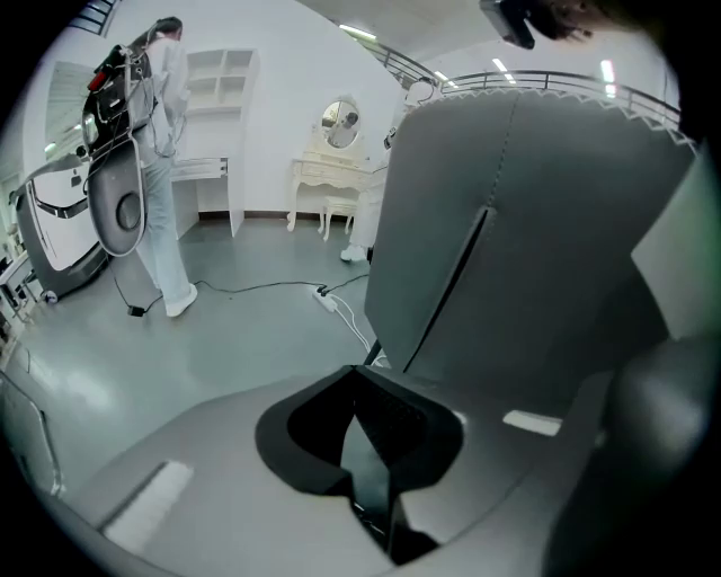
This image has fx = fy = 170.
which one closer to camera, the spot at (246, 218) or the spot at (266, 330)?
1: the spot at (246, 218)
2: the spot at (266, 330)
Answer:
2
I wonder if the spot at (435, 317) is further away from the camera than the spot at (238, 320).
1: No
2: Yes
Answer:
1
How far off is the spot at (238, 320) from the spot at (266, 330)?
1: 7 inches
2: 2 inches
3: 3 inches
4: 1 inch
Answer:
1
